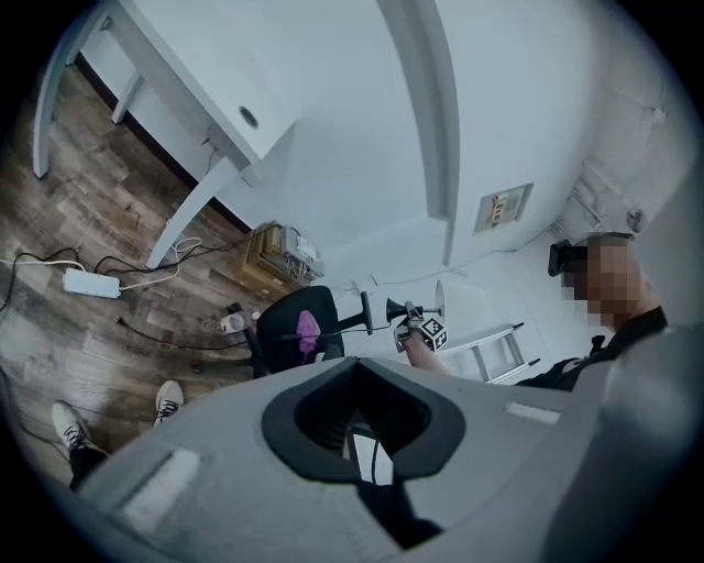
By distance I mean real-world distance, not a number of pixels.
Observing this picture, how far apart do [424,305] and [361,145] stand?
140.9 cm

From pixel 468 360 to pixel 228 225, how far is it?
214.0 cm

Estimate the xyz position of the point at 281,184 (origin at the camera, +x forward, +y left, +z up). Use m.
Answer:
(0.823, 0.405, 0.516)

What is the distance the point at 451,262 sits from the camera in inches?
58.83

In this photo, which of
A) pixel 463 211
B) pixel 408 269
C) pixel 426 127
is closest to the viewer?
pixel 426 127

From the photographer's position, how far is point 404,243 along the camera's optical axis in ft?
4.484

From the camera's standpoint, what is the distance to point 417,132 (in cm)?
66.6

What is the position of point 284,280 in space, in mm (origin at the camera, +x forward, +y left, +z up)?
(1122, 485, -34)

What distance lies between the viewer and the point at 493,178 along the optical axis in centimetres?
76.8

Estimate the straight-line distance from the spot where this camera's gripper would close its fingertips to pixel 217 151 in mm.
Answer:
447

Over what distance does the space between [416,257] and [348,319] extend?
101.4 cm

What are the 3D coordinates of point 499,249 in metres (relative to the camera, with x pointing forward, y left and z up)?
(1.447, -1.577, 0.293)

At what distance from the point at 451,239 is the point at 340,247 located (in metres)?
0.913

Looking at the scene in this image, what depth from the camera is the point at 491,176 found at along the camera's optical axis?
0.754 m

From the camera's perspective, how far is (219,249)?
2.755ft

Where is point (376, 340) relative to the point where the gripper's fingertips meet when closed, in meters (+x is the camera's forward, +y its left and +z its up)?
(1.435, -0.217, -0.568)

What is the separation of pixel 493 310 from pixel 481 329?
0.746 ft

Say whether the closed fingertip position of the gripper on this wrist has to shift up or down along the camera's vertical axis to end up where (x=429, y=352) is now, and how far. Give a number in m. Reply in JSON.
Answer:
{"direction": "down", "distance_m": 0.170}

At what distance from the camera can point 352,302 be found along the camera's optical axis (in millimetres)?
1806

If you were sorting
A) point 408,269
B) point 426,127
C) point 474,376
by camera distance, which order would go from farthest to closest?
point 408,269 → point 474,376 → point 426,127

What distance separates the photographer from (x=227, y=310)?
0.792 metres

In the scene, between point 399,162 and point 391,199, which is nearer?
point 399,162

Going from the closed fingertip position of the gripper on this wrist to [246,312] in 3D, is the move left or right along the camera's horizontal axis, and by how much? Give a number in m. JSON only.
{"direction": "left", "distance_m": 0.555}

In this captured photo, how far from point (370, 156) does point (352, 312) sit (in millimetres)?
1428

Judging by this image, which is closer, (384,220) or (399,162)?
(399,162)

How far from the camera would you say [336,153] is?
2.417ft
